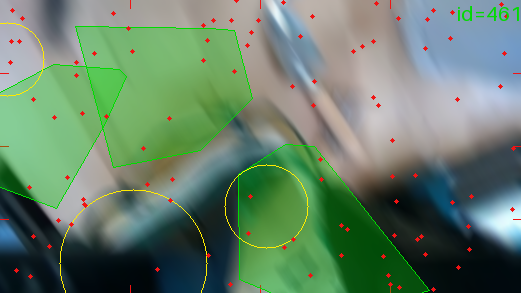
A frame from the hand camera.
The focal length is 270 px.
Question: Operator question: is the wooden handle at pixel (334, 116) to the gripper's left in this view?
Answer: no

